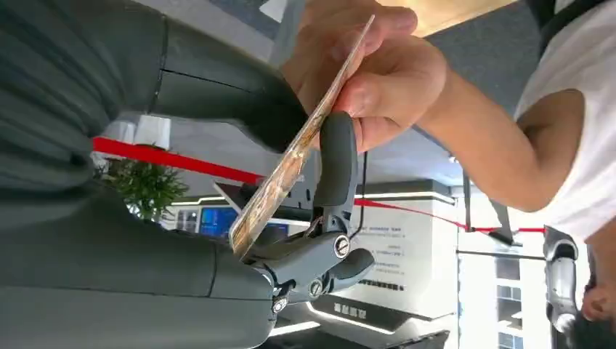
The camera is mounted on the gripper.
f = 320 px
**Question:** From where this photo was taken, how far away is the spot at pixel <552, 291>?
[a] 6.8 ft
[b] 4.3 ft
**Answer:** b

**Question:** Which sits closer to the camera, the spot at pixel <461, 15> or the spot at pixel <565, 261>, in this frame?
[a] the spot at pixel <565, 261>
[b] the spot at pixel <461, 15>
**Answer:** b

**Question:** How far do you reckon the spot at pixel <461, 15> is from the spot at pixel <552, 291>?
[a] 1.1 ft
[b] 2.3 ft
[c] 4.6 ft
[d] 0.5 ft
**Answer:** c

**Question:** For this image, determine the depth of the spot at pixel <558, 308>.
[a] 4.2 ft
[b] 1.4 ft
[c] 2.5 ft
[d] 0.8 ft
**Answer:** a

